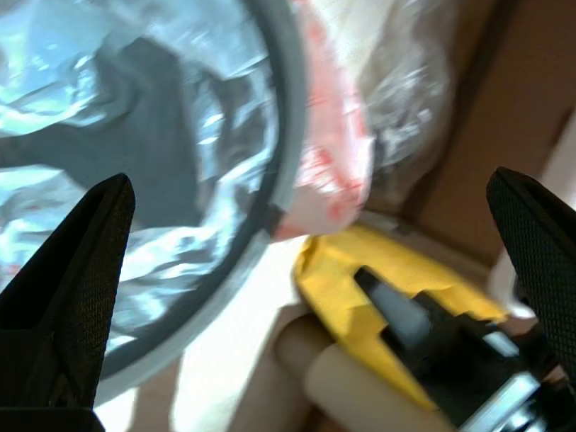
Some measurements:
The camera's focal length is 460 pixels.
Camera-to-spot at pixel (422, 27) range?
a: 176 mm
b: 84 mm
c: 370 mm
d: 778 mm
d: 778 mm
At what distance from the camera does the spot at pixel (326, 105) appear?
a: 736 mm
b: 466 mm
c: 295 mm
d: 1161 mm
b: 466 mm
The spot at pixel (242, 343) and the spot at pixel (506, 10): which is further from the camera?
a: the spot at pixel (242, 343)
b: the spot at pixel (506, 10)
b: the spot at pixel (506, 10)
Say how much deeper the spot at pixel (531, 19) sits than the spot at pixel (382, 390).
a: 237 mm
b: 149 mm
a: 237 mm
